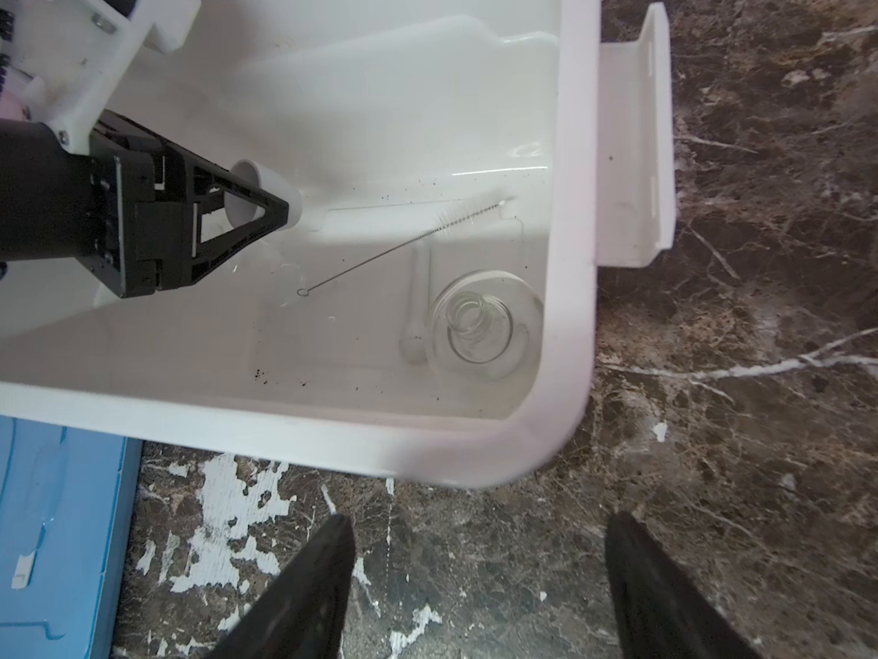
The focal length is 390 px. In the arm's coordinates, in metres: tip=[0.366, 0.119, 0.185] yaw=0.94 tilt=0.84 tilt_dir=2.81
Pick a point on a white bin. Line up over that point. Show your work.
White bin: at (575, 216)
Going straight down, the gripper lands at: (554, 482)
Offset right in the picture ≈ 0.031 m
Offset up in the picture ≈ 0.077 m
Picture right, in the arm's axes = (cos(yaw), sin(yaw)) = (cos(0.94), sin(0.94)) = (0.590, 0.808)
Picture up, in the arm's axes = (-sin(yaw), cos(yaw)) = (-0.808, 0.590)
Move = offset right × picture right + offset up × picture up = 0.031 × (0.590, 0.808) + 0.077 × (-0.808, 0.590) = (-0.044, 0.070) m
Goal = tip + move = (0.366, 0.119) + (-0.044, 0.070) = (0.322, 0.189) m
Distance to move = √((-0.044)² + 0.070²) = 0.083 m
Lined up before moving (within 0.02 m)? 0.083 ≥ 0.02, so no
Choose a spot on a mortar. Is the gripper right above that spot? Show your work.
Mortar: at (283, 189)
Going straight down, the gripper lands at: (554, 482)
Offset right in the picture ≈ -0.161 m
Offset up in the picture ≈ 0.177 m
Picture right, in the arm's axes = (cos(yaw), sin(yaw)) = (cos(0.94), sin(0.94)) = (0.590, 0.808)
Picture up, in the arm's axes = (-sin(yaw), cos(yaw)) = (-0.808, 0.590)
Move = offset right × picture right + offset up × picture up = -0.161 × (0.590, 0.808) + 0.177 × (-0.808, 0.590) = (-0.238, -0.026) m
Goal = tip + move = (0.366, 0.119) + (-0.238, -0.026) = (0.128, 0.093) m
Distance to move = √((-0.238)² + (-0.026)²) = 0.239 m
Lined up (within 0.02 m)? 0.239 ≥ 0.02, so no
